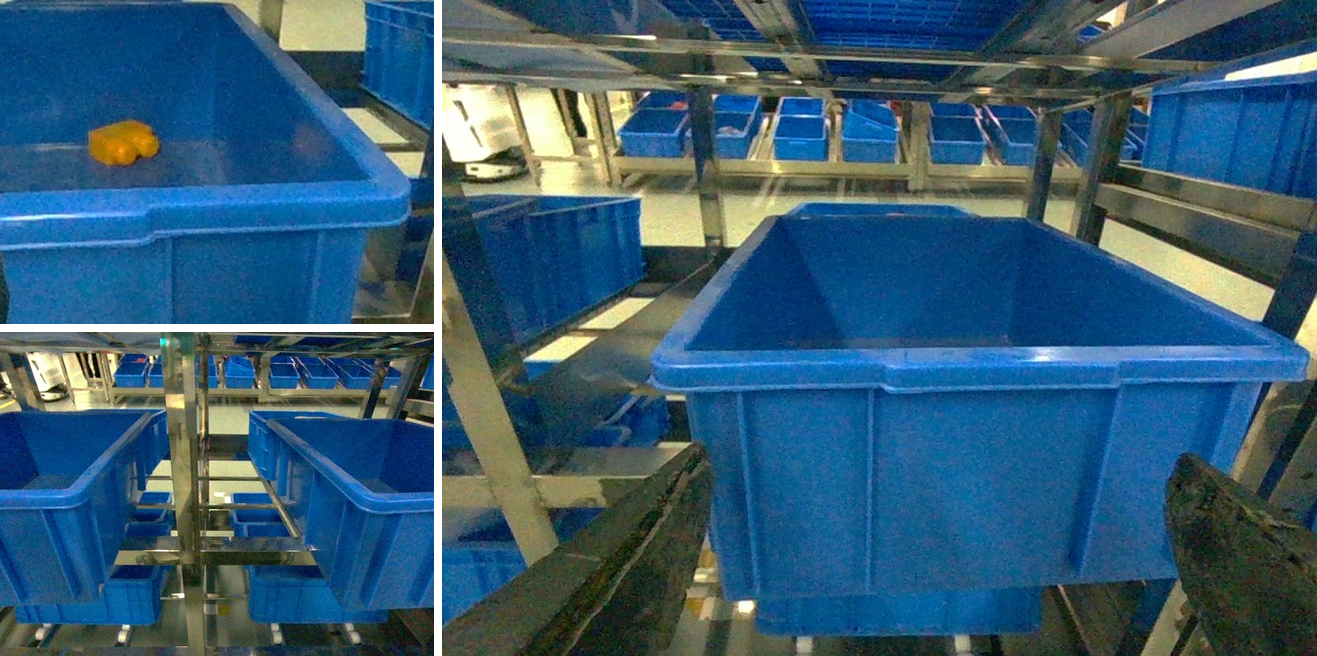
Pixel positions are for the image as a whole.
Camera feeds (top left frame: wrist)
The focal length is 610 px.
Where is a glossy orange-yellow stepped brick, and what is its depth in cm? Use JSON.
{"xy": [123, 141], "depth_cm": 66.5}
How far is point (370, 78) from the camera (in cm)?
112.3
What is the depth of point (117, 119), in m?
0.722
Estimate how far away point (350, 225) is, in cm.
25.6
